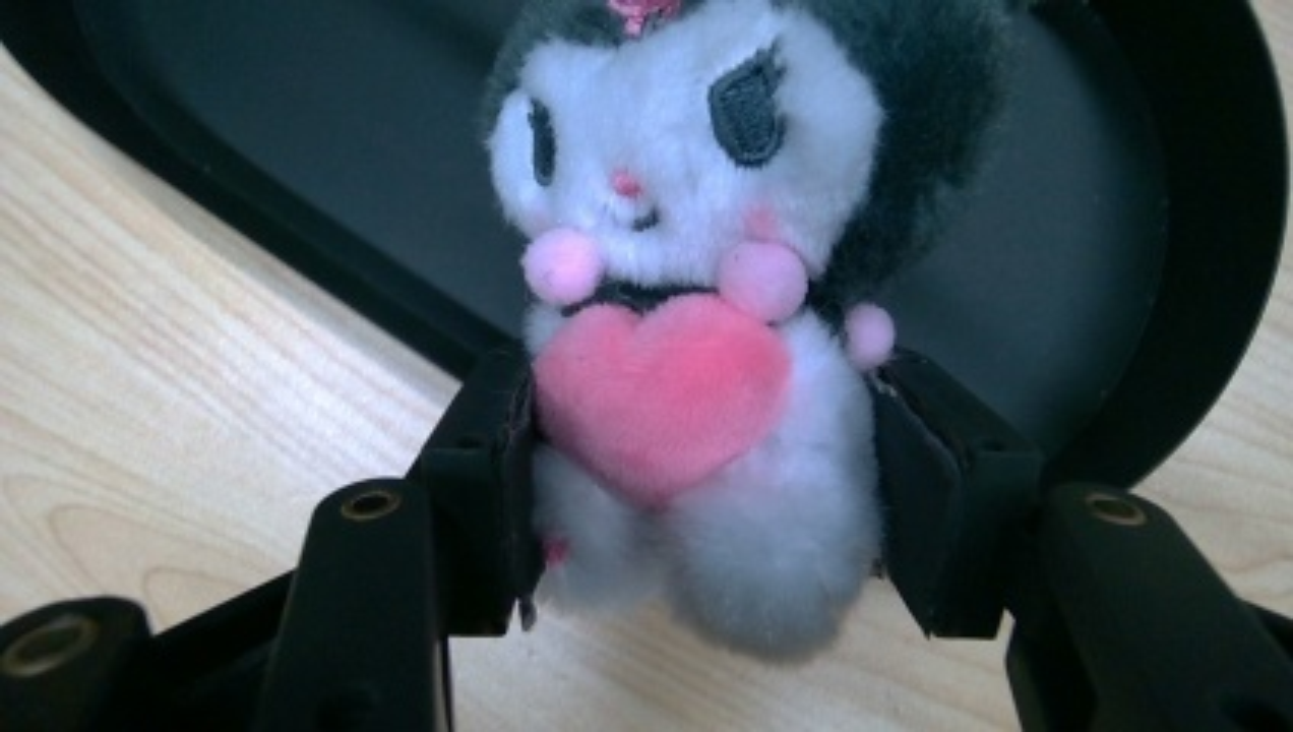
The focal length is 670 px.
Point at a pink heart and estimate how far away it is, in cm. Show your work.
Position in the image: (663, 382)
Edges: (593, 471), (724, 302)
Size in the image = √((724 − 593)² + (471 − 302)²) = 214 px
Real size ≈ 2.5 cm
Depth = focal length × real size ÷ size in the image = 670 × 2.5 ÷ 214 = 7.8 cm
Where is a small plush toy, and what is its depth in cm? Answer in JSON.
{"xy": [733, 138], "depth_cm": 7.2}
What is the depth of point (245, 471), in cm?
16.7
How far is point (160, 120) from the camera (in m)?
0.170
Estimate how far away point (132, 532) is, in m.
0.168
